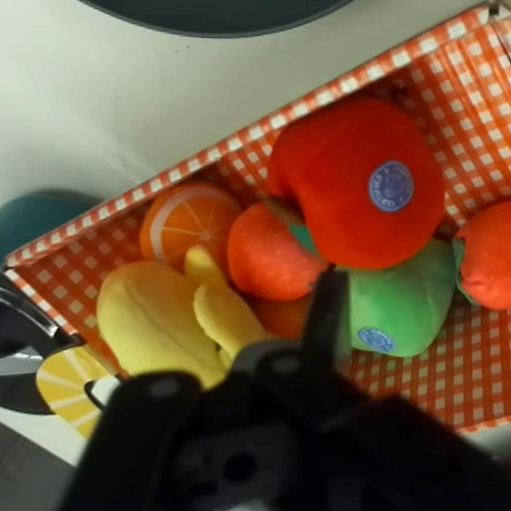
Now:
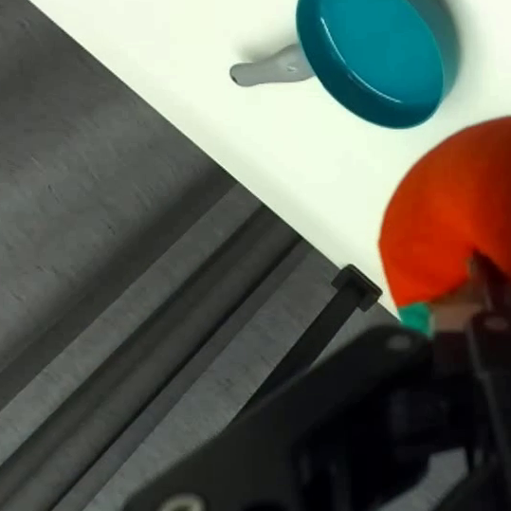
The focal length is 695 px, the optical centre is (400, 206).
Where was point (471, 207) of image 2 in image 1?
moved
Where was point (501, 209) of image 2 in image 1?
moved
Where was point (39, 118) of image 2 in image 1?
out of view
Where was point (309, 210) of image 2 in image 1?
out of view
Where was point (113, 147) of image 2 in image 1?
out of view
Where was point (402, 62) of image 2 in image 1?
out of view
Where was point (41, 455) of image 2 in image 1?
out of view
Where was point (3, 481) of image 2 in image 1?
out of view
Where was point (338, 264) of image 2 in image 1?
out of view
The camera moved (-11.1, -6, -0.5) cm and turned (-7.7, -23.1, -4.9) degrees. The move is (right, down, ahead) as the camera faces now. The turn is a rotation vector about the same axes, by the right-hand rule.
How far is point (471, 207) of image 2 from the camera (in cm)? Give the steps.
In image 1: it moved, so can't triangulate
Estimated depth ≈ 15.6 cm
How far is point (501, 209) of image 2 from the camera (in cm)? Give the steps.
In image 1: it moved, so can't triangulate
Estimated depth ≈ 15.2 cm
